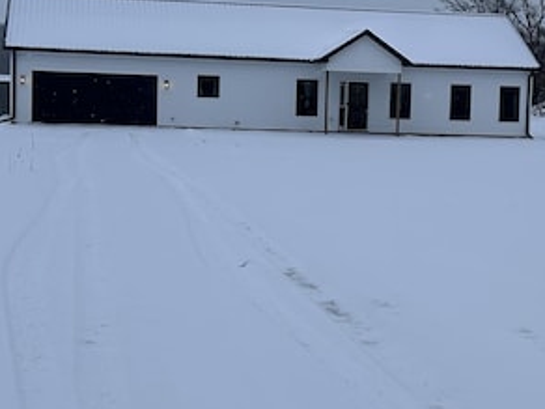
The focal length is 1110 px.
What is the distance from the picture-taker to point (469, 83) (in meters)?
45.6

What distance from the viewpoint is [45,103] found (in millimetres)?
42622

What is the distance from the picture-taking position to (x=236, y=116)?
144ft

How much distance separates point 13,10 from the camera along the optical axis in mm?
44765

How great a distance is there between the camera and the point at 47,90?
140ft

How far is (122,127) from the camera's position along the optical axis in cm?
4140

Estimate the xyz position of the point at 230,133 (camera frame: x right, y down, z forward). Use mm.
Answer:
(-1493, -2553, 39978)

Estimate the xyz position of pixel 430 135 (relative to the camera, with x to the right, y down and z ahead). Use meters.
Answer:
(6.46, -2.84, 44.98)

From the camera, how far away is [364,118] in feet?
148

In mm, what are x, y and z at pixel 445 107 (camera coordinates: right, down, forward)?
(7175, -4045, 45567)

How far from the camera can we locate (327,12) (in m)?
49.0

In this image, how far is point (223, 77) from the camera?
144 feet
